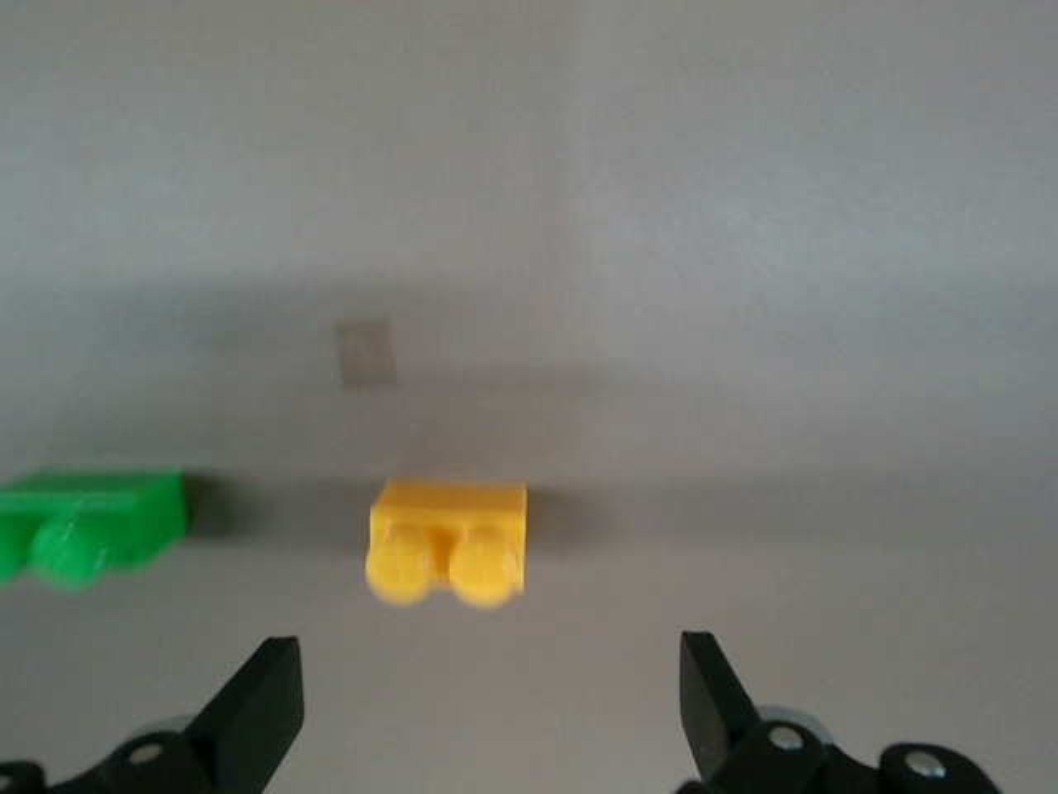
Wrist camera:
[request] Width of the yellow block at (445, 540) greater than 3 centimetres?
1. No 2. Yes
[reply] 2.
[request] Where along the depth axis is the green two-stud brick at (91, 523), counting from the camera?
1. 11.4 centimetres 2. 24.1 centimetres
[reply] 2.
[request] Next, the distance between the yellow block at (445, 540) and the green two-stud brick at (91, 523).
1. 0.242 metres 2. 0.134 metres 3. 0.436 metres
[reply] 2.
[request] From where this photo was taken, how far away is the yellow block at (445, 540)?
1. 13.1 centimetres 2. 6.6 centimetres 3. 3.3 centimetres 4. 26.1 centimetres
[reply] 4.
